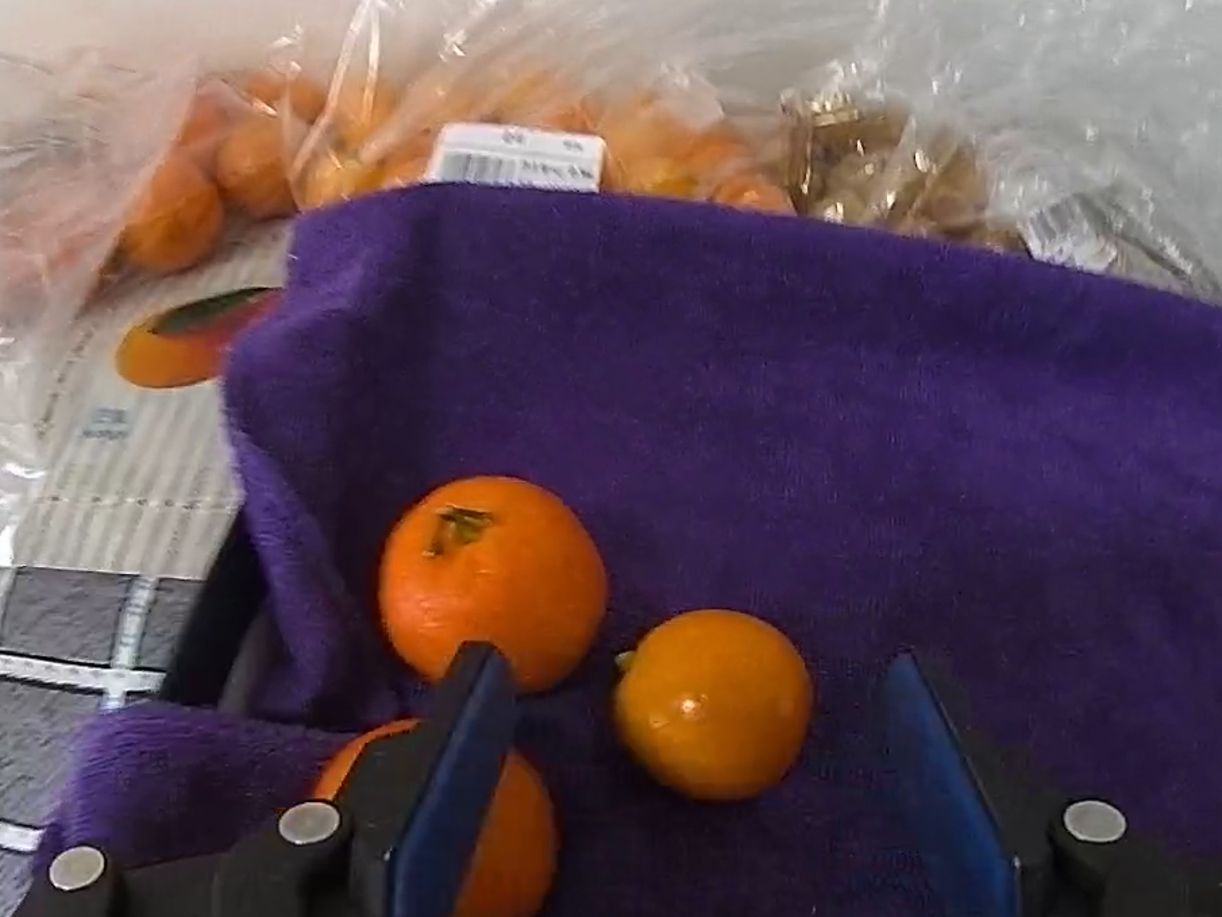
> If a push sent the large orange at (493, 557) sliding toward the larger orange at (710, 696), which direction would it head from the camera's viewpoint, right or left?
right
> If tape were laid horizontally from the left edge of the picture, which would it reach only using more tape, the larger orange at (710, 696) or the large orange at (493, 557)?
the larger orange
